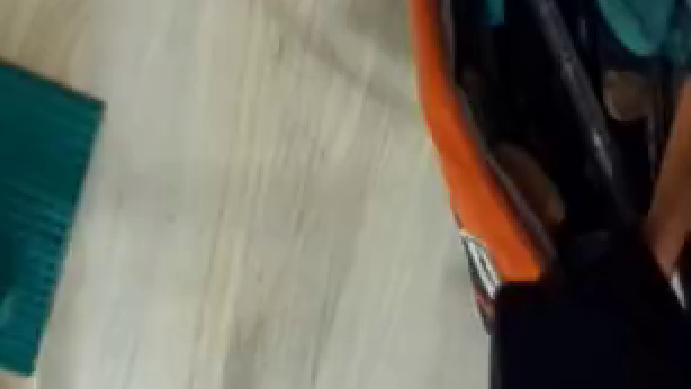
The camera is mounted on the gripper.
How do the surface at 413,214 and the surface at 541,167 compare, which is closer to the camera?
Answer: surface at 541,167
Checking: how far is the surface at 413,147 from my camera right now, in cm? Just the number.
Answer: 36.8
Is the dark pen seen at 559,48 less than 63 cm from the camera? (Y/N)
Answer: Y
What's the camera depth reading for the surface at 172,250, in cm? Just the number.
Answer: 41.4
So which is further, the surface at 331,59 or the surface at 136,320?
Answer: surface at 136,320
